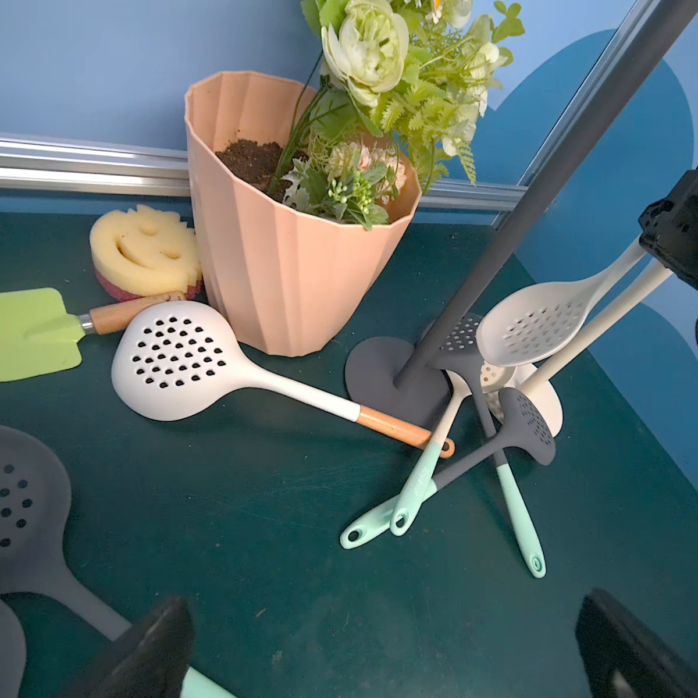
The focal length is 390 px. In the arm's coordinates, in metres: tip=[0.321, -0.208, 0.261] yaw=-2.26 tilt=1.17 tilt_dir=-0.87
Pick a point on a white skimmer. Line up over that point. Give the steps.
White skimmer: at (534, 327)
Going straight down, the gripper lands at: (247, 669)
Offset right in the picture ≈ 0.198 m
Offset up in the picture ≈ 0.253 m
Picture right, in the arm's axes = (cos(yaw), sin(yaw)) = (cos(-2.26), sin(-2.26)) = (-0.636, -0.772)
Picture up, in the arm's axes = (-sin(yaw), cos(yaw)) = (0.772, -0.636)
Move = offset right * picture right + offset up * picture up = 0.198 * (-0.636, -0.772) + 0.253 * (0.772, -0.636) = (0.069, -0.314) m
New position = tip + move = (0.321, -0.208) + (0.069, -0.314) = (0.390, -0.522) m
Length of the move = sqrt(0.069^2 + (-0.314)^2) = 0.321 m
Lined up already (within 0.02 m)? 0.321 >= 0.02, so no
